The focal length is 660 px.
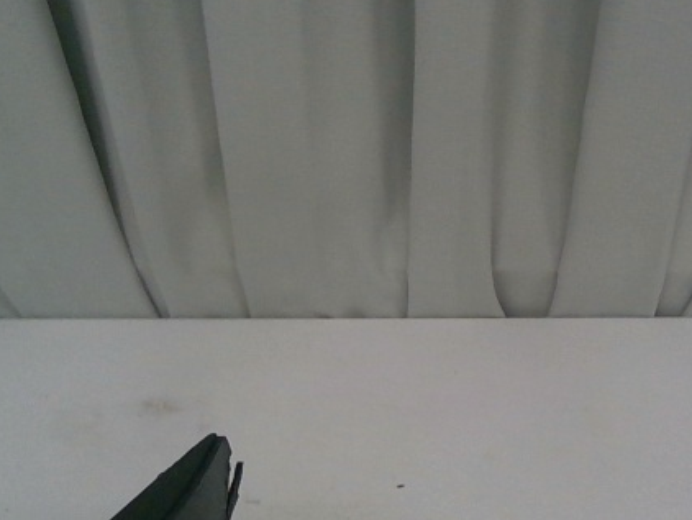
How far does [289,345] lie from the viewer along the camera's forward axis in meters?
0.580

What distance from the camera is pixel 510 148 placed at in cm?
49.5

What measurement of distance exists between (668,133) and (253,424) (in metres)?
0.378

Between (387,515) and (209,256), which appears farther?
(209,256)

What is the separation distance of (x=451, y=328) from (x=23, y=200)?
372 mm

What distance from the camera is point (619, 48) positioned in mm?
435

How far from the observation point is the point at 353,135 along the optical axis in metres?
0.489

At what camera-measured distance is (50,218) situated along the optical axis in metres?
0.562

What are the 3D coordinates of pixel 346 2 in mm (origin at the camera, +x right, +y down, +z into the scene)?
(1, -169, 438)

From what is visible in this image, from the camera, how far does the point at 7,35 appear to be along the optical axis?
18.83 inches

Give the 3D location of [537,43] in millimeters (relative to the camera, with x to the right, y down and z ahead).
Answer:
(135, -153, 456)

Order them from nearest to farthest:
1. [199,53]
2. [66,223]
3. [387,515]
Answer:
1. [387,515]
2. [199,53]
3. [66,223]

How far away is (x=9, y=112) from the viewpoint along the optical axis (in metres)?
0.509

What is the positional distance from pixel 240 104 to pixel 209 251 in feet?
0.476

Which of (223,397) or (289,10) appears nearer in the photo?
(289,10)

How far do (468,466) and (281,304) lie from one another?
0.771 ft

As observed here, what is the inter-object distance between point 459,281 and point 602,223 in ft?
0.425

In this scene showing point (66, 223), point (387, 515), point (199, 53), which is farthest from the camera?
point (66, 223)

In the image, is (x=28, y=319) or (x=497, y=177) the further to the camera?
(x=28, y=319)

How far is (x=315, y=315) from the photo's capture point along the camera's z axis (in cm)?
60.7

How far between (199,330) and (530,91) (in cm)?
35.4

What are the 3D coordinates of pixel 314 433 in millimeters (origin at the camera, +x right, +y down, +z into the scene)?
(-23, 128, 481)

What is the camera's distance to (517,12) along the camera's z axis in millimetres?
444
